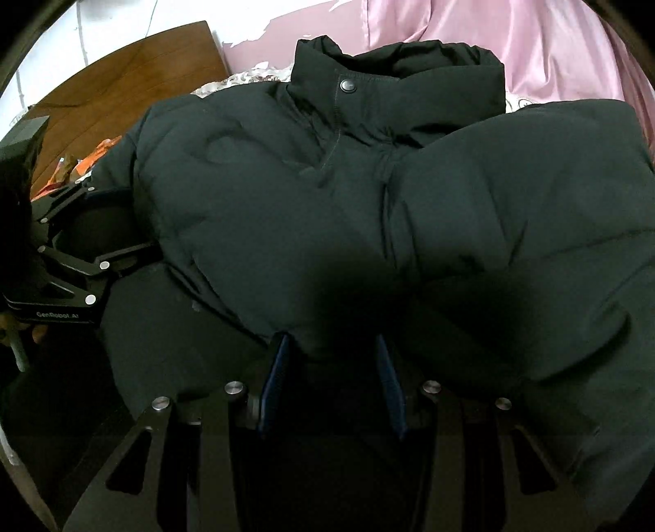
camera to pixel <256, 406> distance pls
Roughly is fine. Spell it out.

Seven centimetres

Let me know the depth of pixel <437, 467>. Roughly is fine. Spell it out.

Four centimetres

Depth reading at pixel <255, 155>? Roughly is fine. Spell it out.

Thirteen centimetres

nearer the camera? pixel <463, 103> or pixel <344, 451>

Pixel <344, 451>

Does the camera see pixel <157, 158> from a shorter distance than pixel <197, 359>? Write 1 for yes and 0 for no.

0

